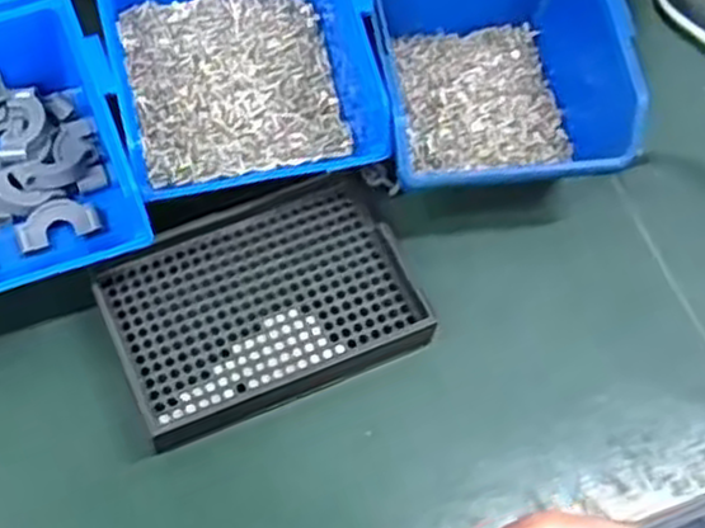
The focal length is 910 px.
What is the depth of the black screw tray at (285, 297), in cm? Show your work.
Edges: (118, 359), (395, 246)
Real span ≈ 13.4 cm
Apparent span = √((395 - 118)² + (359 - 246)²) = 299 px
Depth = focal length × real span / apparent span = 910 × 13.4 / 299 = 40.8 cm
